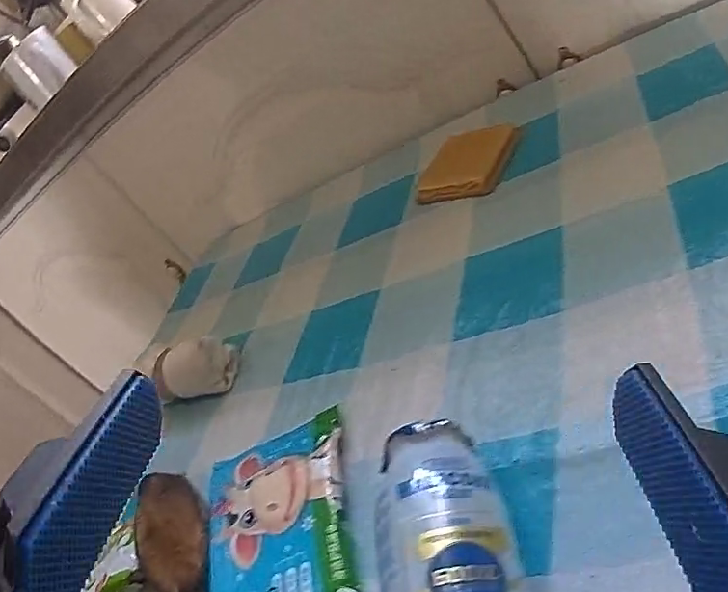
Work out how far the spot at 411,412 is from the camera's viewpoint. Measure in millimetres. roughly 259 millimeters
how about the spot at 697,453, is it farther than 40 millimeters from the camera yes
What's the straight distance from the spot at 256,415 over to the spot at 471,146? Measure in millimetres. roughly 213 millimeters
